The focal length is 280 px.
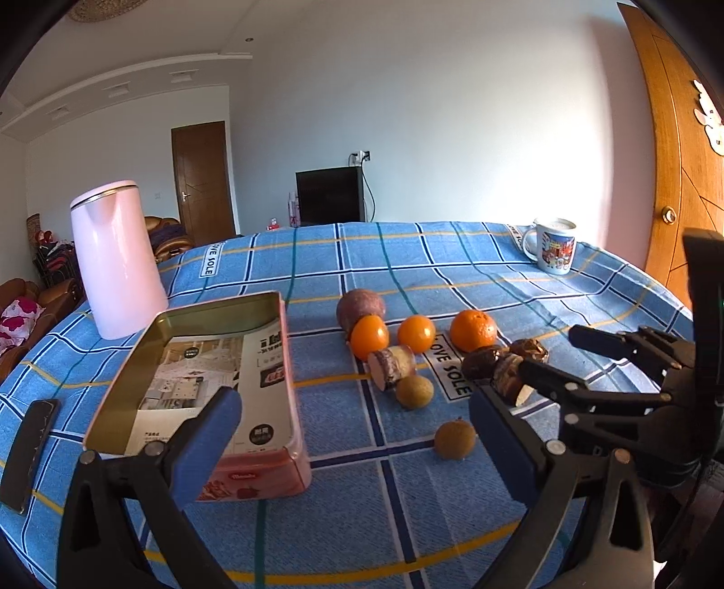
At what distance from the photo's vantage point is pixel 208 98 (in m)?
2.878

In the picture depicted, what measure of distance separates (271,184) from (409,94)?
2047 mm

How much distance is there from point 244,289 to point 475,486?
1.287 ft

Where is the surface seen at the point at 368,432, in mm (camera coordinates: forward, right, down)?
(176, 9, 83)

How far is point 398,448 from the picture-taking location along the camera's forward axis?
16.1 centimetres

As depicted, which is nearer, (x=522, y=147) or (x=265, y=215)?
(x=522, y=147)

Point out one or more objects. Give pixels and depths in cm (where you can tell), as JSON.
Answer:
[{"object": "pink tin", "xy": [254, 476], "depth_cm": 11.8}, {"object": "tan fruit", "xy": [455, 440], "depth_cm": 14.5}, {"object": "pink kettle", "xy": [118, 263], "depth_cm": 27.0}, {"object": "wooden door", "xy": [670, 150]}, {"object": "dark phone", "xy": [30, 449]}]

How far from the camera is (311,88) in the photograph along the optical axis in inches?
69.55

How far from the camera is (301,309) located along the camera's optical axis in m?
0.342

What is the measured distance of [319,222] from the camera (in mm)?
2019

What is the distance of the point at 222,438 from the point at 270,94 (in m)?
3.313

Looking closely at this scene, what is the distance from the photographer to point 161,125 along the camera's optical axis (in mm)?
2595

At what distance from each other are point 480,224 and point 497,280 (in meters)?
0.187

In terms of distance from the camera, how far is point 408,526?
0.113 m

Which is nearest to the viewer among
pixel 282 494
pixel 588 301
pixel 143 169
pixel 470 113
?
pixel 282 494

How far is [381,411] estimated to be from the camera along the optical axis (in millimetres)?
193

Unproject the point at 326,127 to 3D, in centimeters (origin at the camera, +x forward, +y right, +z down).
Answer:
(182.1, -21.4, -143.2)

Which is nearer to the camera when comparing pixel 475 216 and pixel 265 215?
pixel 475 216
